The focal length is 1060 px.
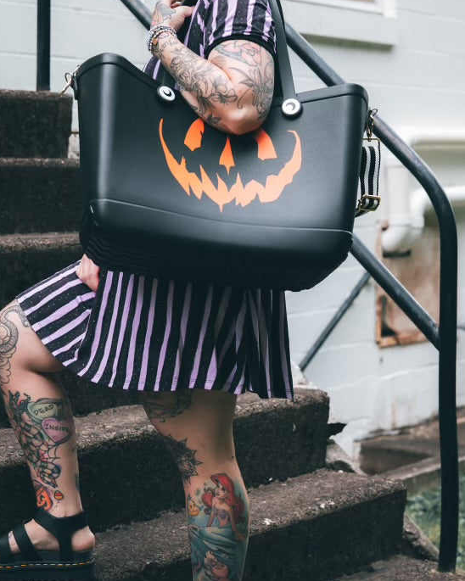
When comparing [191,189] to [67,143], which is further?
[67,143]

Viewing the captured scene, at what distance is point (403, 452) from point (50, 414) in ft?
10.2

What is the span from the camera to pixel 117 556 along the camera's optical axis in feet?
7.74

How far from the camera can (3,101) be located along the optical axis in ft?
10.8

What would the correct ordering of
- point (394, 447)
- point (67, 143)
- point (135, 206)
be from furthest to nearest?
point (394, 447), point (67, 143), point (135, 206)

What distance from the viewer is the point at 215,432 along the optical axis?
203 centimetres

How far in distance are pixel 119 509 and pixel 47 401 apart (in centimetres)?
51

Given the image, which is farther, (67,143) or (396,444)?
(396,444)

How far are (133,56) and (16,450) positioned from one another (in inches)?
88.6

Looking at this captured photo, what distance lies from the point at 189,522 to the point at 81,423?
701 mm

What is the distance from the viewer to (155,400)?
79.6 inches

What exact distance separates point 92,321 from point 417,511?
260 centimetres

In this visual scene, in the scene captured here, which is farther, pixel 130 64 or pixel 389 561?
pixel 389 561

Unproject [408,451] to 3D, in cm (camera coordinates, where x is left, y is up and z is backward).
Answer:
(-82, -75, -496)

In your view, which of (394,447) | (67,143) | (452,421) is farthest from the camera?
(394,447)

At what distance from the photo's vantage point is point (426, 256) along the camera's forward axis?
546cm

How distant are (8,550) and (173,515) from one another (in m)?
0.56

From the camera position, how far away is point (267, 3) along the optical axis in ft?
6.00

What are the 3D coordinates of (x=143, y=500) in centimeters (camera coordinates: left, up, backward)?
(22, -51, -260)

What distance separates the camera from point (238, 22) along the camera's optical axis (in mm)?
1790

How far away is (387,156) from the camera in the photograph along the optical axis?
484 centimetres

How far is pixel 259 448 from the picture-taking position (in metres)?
2.87

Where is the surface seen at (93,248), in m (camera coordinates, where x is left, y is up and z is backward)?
(0.23, 0.07, -1.77)
